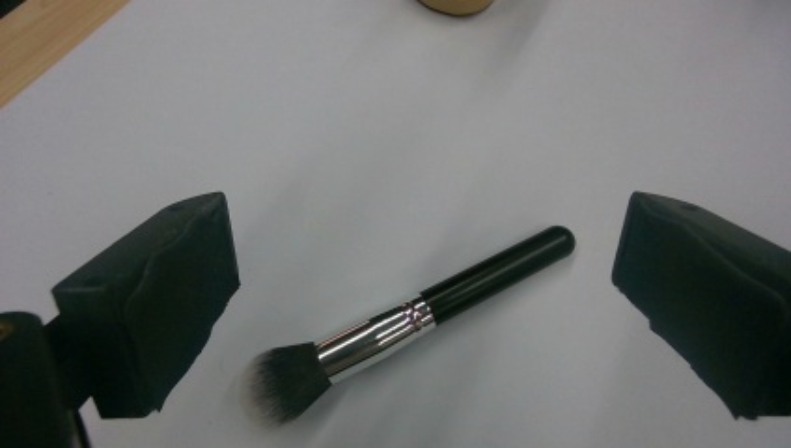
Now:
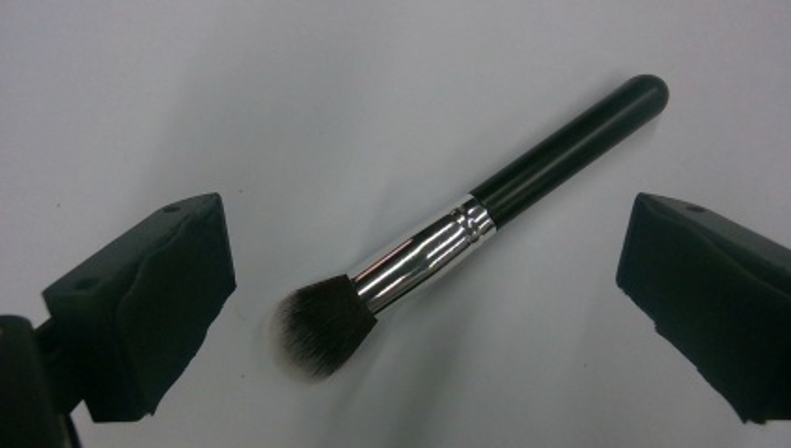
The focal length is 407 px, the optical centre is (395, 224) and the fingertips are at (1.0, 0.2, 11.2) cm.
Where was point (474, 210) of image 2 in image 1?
[420, 306]
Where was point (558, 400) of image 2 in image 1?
out of view
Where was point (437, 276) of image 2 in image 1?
[385, 353]
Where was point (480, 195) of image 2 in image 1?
[426, 295]
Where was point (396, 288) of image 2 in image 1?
[350, 357]
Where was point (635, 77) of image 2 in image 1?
[550, 227]
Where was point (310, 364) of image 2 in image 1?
[269, 411]
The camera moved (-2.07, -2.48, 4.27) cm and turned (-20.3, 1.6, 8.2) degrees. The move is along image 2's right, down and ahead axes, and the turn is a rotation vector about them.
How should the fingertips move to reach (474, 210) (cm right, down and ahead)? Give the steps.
Same point in image 1: (420, 306)
Lens distortion: small
Without the rotation = (420, 306) rotated by (20.3, -1.6, -8.2) degrees = (409, 157)
Shift in x = 409 - 474 = -65 px
Pixels from centre = 409 - 395 = 14 px
Depth = (focal length * move right - pixels from centre * move ahead) / shift = (407 * (-2.07) - 14 * 4.27) / (-65) = (-842.49 - 59.78) / (-65) = -902.27 / (-65) = 13.9 cm
Right of the camera = (x - centre x) * depth / focal length = (474 - 395) * 13.9 / 407 = 2.7 cm
Down from the camera = (y - centre y) * depth / focal length = (210 - 224) * 13.9 / 407 = -0.5 cm
From the fingertips = (right, down, depth) - fingertips = (2.7, -0.5, 13.9) - (1.0, 0.2, 11.2) = (1.7, -0.7, 2.7) cm
If I closed now, would that point be between the fingertips? no
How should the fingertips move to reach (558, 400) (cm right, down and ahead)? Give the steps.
Same point in image 1: out of view, so can't triangulate
Depth ≈ 14.9 cm
Right of the camera = (x - centre x) * depth / focal length = (558 - 395) * 14.9 / 407 = 6.0 cm
Down from the camera = (y - centre y) * depth / focal length = (400 - 224) * 14.9 / 407 = 6.4 cm
From the fingertips = (right, down, depth) - fingertips = (6.0, 6.4, 14.9) - (1.0, 0.2, 11.2) = (5.0, 6.2, 3.7) cm
If I closed now, would that point be between the fingertips? no
